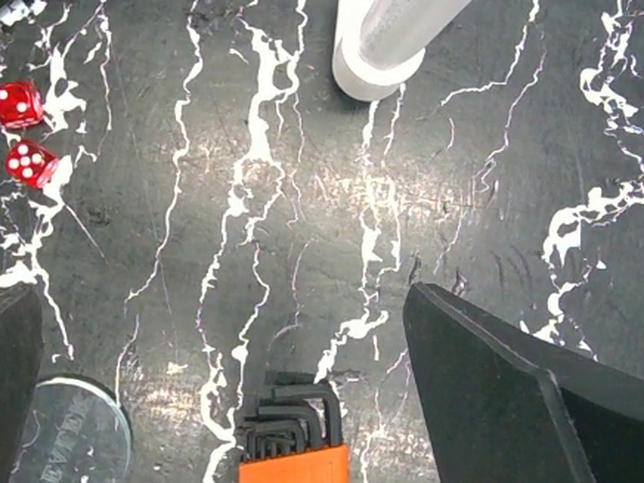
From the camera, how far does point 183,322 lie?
299 mm

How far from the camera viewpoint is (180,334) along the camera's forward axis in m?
0.299

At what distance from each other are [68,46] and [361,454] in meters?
0.239

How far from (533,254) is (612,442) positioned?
25.3 centimetres

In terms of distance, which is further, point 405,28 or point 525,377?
point 405,28

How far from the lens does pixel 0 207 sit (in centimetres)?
28.8

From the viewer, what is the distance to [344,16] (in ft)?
0.940

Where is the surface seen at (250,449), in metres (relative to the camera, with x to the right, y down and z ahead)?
(-0.034, 0.095, 0.296)

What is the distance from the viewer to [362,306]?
0.309 m

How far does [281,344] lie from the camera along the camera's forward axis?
30.4cm

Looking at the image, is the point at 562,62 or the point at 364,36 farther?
the point at 562,62

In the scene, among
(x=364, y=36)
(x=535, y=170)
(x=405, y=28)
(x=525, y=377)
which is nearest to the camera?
(x=525, y=377)

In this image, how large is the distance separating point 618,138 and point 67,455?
0.983ft

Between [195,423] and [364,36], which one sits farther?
[195,423]

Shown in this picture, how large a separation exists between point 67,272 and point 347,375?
14.1 cm

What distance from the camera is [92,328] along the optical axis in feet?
0.964

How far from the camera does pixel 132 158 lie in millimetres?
296

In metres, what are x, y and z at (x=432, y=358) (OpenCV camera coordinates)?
(0.021, 0.023, 0.134)

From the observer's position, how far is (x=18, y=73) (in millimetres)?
289

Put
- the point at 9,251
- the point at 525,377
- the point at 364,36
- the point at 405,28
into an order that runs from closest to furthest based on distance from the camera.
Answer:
1. the point at 525,377
2. the point at 405,28
3. the point at 364,36
4. the point at 9,251

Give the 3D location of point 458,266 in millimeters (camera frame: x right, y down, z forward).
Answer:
(63, 12, 314)

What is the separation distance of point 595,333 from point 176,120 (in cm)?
22.2

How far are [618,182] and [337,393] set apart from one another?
0.545 ft
